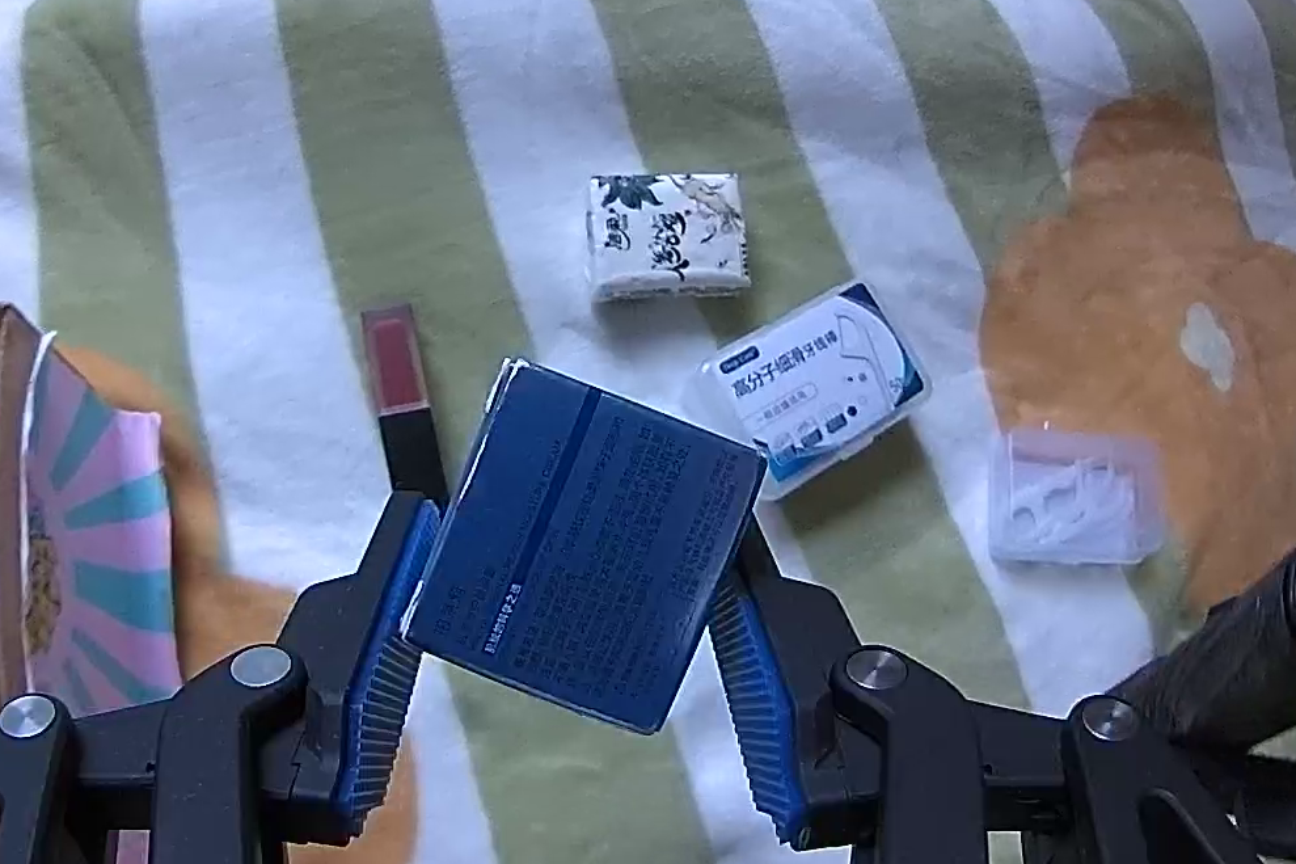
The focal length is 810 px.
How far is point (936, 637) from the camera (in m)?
0.270
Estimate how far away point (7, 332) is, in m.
0.217
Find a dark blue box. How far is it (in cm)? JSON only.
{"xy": [587, 546], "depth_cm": 9.8}
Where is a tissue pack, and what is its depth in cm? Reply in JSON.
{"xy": [672, 236], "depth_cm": 31.7}
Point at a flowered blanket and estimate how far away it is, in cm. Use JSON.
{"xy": [336, 63], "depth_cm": 34.6}
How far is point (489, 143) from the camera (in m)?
0.343
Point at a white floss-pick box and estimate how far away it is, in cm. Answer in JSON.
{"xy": [818, 386], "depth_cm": 28.3}
